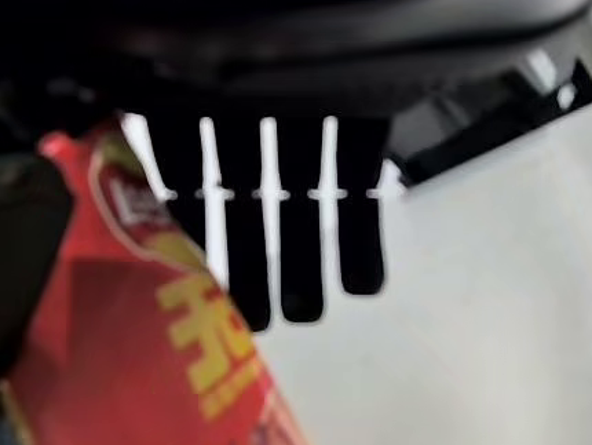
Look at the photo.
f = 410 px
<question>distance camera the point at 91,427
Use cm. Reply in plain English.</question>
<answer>The camera sees the point at 91,427 at a depth of 8.2 cm.</answer>
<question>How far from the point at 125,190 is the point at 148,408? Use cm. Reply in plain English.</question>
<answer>Between the point at 148,408 and the point at 125,190, the distance is 4.6 cm.</answer>
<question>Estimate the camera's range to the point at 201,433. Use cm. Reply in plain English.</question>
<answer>The distance from the camera to the point at 201,433 is 9.9 cm.</answer>
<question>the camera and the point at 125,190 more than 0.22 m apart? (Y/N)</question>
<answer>N</answer>
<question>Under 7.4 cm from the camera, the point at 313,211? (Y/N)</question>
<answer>N</answer>
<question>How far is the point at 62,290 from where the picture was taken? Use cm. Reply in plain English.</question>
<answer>From where the picture was taken, the point at 62,290 is about 8.4 cm away.</answer>
